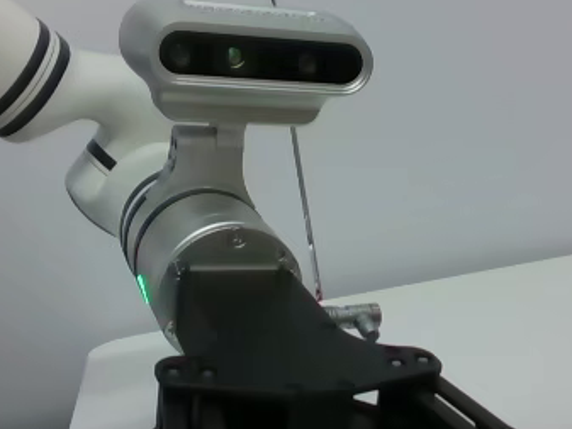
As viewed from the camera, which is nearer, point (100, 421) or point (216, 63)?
point (216, 63)

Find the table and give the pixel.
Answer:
(554, 324)

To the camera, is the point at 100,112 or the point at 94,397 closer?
the point at 100,112

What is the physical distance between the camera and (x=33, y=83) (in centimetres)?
53.2

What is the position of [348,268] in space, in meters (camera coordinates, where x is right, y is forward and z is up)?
(0.052, 0.851, -0.045)

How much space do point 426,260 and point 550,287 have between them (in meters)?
0.120

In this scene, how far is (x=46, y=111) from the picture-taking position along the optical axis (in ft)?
1.782

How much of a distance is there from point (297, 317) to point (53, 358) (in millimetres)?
475

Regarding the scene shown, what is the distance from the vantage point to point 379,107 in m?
0.829

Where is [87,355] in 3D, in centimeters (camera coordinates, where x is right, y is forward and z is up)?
(-15.8, 82.2, -11.2)

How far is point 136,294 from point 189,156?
0.361 meters

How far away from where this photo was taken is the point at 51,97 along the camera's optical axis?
0.541 meters

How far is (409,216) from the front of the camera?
2.780ft

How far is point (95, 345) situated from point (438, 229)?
29.4 cm

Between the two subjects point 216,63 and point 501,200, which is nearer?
point 216,63

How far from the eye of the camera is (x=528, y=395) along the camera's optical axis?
0.569 metres

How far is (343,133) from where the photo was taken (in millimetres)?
831

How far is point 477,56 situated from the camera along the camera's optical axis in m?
0.829
